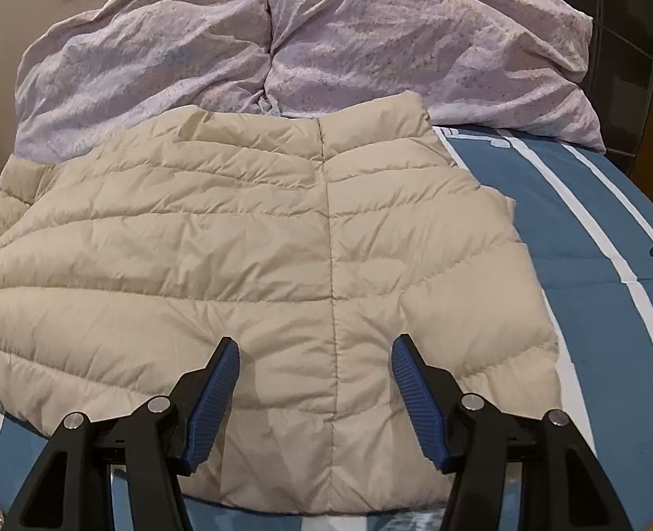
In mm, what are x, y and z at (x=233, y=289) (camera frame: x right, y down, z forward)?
(-41, 11, 135)

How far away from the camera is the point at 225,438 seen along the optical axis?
99 mm

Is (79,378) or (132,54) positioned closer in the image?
(79,378)

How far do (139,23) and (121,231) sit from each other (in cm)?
46.3

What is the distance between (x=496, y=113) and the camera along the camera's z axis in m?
0.363

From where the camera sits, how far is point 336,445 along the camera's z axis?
10.2cm

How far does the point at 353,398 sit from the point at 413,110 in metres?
0.215

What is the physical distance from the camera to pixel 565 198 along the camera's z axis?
26.6 cm

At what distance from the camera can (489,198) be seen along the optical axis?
0.155m

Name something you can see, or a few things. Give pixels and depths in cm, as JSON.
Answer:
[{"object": "beige puffer jacket", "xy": [266, 263], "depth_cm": 14.2}]

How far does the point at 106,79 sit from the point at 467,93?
0.591 metres

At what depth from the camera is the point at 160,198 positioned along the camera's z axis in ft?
0.521

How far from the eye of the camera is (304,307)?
0.133m

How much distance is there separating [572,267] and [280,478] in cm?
25.0

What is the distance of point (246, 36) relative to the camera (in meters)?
0.390

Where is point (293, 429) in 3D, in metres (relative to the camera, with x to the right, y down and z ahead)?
(-0.012, 0.060, 0.103)

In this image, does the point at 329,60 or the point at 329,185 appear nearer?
the point at 329,185
